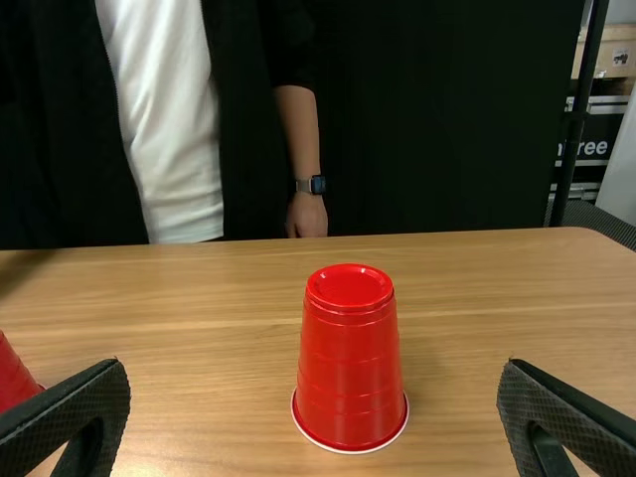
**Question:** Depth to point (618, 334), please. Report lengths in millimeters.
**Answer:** Its depth is about 384 millimeters.

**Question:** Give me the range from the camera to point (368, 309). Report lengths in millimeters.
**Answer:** I'd estimate 251 millimeters.

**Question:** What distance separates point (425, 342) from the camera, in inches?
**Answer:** Around 15.3 inches.

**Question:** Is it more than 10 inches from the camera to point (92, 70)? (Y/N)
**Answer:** Y

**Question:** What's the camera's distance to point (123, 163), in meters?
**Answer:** Depth: 0.632 meters.

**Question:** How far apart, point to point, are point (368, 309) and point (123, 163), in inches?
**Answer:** Roughly 21.4 inches.

